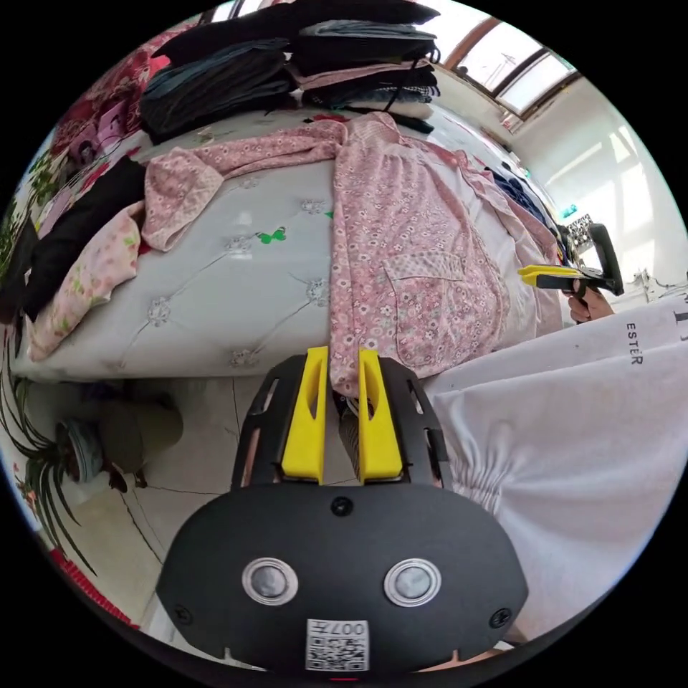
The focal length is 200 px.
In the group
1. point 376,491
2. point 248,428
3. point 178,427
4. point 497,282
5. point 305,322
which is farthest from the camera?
point 178,427

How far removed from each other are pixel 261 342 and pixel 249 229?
163mm

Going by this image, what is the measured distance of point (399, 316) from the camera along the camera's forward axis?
25.7cm

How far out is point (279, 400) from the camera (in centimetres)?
8.3

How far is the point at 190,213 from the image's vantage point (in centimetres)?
20.5

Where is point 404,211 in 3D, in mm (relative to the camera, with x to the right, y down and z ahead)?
(103, -250, 306)

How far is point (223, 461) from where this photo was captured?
879mm

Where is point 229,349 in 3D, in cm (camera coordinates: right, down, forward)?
(-14.1, -0.1, 21.7)

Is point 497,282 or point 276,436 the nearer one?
point 276,436

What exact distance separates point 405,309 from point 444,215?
271mm

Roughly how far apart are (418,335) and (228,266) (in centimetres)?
26.3

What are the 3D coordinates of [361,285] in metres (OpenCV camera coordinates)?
(0.018, -0.084, 0.254)

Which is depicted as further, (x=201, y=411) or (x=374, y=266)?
(x=201, y=411)

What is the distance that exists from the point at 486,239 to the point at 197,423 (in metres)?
1.43

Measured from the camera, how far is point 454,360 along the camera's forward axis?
291mm

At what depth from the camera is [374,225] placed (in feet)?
0.92

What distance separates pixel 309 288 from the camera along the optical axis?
9.34 inches

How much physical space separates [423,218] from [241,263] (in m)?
0.32

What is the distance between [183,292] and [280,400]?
22.5cm

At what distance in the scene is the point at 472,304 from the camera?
0.30m

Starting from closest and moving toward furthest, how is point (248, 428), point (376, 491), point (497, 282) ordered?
point (376, 491), point (248, 428), point (497, 282)

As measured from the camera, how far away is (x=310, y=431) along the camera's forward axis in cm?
7.3

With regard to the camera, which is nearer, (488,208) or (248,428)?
(248,428)
